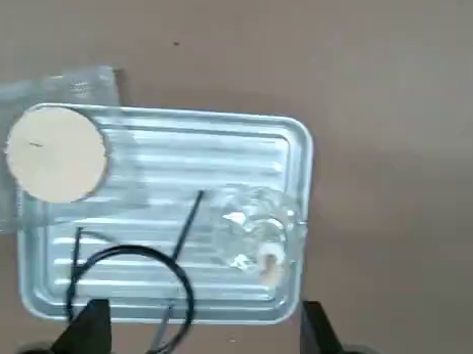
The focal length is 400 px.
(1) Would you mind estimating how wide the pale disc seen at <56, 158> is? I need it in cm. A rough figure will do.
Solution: 8
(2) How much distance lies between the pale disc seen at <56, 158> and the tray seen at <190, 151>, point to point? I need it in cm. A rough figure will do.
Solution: 12
